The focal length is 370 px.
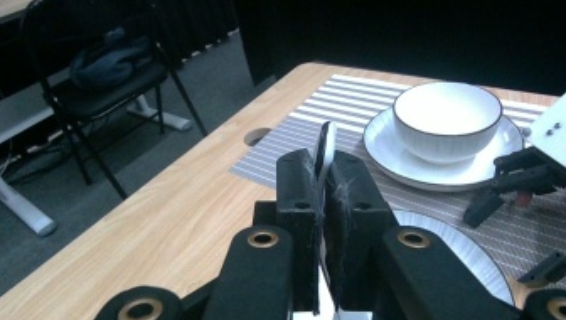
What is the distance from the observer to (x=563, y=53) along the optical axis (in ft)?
3.649

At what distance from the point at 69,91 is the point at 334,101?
1074 millimetres

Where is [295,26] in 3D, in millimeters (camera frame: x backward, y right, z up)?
(-1592, 54, 576)

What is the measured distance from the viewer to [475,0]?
1.178 metres

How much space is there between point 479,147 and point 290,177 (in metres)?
0.360

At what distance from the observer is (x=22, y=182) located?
1721 mm

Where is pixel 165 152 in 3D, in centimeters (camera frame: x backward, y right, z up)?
(-169.6, -54.2, 3.5)

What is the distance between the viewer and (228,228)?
1.407 feet

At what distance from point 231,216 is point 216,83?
6.028ft

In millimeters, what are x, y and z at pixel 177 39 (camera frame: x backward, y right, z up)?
(-2392, -684, 780)

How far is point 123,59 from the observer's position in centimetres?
127.4

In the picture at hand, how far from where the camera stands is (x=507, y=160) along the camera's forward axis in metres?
0.347

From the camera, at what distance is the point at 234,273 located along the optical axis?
0.063m

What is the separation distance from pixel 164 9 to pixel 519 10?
6.215 feet

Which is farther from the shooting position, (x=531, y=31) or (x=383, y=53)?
(x=383, y=53)

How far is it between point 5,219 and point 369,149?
1685 mm

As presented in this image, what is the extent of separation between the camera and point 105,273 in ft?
1.335

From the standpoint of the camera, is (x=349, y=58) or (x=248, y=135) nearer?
(x=248, y=135)

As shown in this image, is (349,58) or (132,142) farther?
(132,142)

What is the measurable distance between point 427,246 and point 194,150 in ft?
1.729

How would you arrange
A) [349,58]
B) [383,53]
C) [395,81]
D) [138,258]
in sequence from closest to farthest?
[138,258]
[395,81]
[383,53]
[349,58]

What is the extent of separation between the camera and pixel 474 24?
1.220 meters

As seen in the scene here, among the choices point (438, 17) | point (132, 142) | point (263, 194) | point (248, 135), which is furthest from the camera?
point (132, 142)
